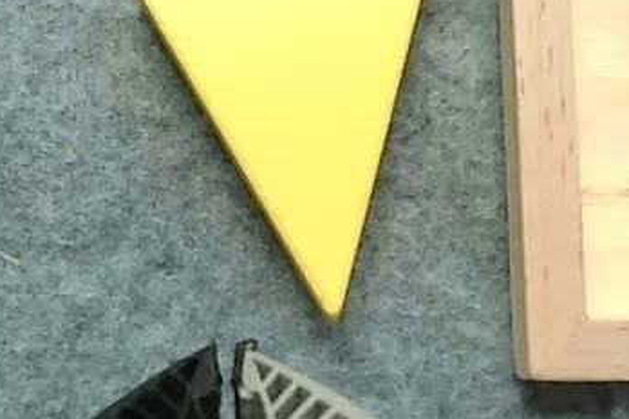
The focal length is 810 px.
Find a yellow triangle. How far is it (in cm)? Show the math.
Pixel: (282, 6)
Edges: (142, 2), (401, 69)
Span in pixels = √((401 − 142)² + (69 − 2)²) = 268 px
Actual span ≈ 4.4 cm
Depth = focal length × actual span ÷ span in pixels = 810 × 4.4 ÷ 268 = 13.3 cm
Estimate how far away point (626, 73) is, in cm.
13.8
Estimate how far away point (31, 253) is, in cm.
14.1
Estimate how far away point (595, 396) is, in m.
0.135
